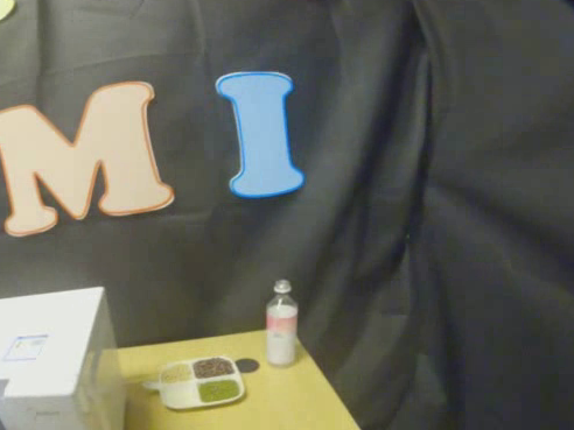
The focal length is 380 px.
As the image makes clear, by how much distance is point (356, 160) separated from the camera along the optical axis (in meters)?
0.812

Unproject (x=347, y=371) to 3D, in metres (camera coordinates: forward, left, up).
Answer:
(0.918, -0.187, -0.450)

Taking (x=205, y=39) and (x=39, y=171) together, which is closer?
(x=39, y=171)

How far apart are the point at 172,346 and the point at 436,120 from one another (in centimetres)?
87.0

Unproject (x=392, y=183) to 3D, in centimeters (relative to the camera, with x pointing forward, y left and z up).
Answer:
(86.1, -25.4, 9.3)

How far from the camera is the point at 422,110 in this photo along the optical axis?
842 mm

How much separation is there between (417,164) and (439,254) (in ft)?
0.767

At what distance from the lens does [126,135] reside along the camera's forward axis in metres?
0.664

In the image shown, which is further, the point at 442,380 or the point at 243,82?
the point at 442,380

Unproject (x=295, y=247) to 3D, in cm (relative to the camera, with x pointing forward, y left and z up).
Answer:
(80.5, -1.9, -7.8)

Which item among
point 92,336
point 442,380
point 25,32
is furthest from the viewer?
point 442,380

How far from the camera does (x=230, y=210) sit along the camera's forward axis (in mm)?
758

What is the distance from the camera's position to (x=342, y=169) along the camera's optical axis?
80.9 cm

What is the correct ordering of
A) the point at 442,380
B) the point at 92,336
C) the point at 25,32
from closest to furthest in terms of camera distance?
the point at 92,336 < the point at 25,32 < the point at 442,380

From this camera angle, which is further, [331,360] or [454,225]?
[331,360]

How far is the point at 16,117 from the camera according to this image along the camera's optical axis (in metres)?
0.584

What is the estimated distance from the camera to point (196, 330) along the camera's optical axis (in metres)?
0.773

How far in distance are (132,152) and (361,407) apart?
0.937 metres

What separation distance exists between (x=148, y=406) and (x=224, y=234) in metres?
0.412

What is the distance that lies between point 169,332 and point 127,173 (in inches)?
16.01

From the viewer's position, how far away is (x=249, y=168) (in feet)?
2.476

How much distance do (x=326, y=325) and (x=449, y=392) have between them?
1.285 feet

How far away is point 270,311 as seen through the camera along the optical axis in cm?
67.1
